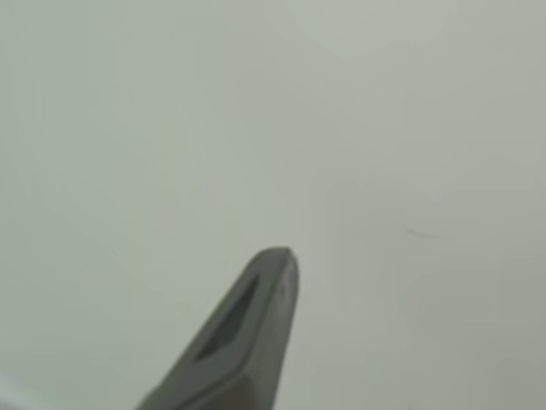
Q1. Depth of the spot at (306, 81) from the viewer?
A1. 61.8 centimetres.

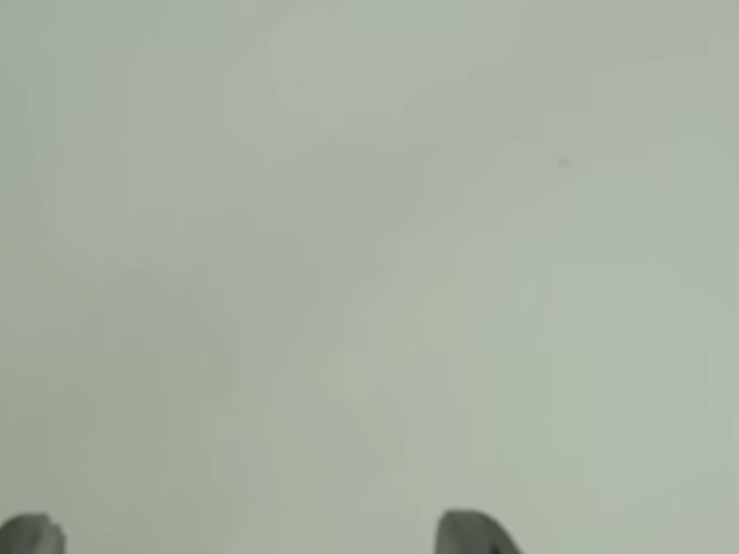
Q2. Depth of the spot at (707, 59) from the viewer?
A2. 58.3 centimetres.

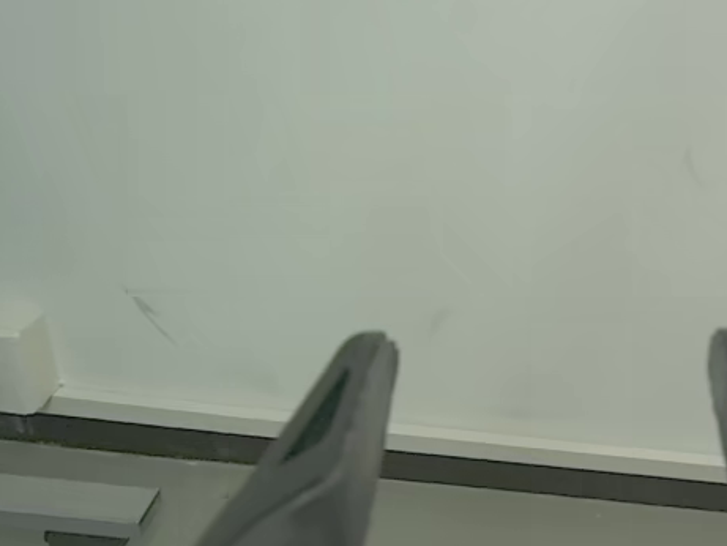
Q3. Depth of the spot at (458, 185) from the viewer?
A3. 63.8 centimetres.

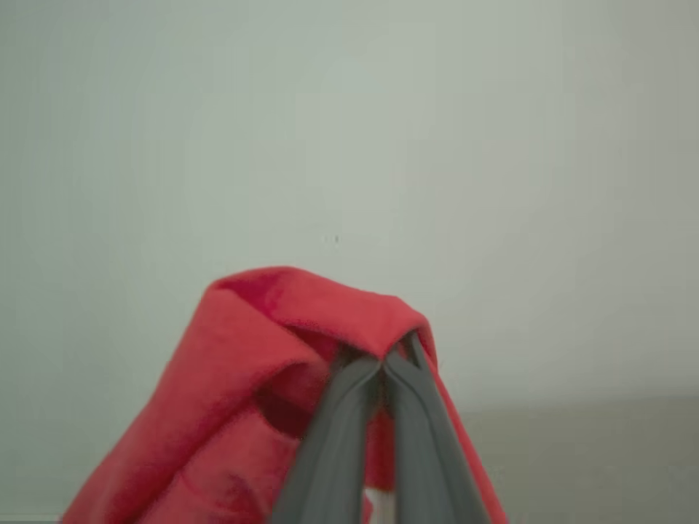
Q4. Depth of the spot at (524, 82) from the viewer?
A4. 54.4 centimetres.

